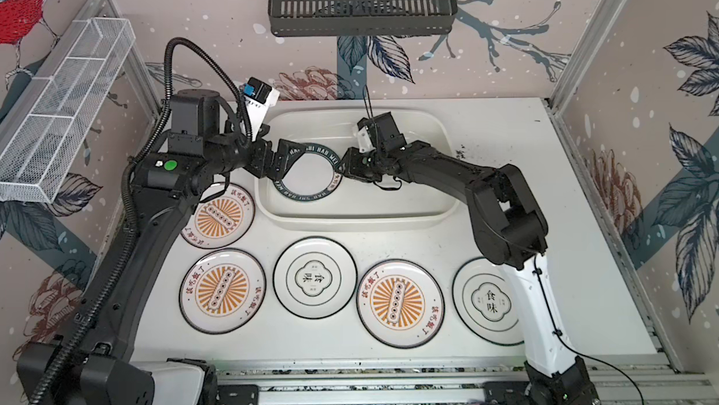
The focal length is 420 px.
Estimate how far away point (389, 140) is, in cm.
86.2
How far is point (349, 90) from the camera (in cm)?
124.9
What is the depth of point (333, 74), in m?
1.21
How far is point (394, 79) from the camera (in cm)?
122.7
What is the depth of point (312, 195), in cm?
100.8
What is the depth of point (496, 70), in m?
1.20
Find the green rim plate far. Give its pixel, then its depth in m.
(309, 178), 1.047 m
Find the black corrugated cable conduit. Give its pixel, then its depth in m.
(243, 107), 0.624 m
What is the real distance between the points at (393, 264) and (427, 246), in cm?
9.9
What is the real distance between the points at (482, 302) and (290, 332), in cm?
39.6
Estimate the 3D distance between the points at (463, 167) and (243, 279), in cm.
52.2
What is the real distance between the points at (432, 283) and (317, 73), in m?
0.64
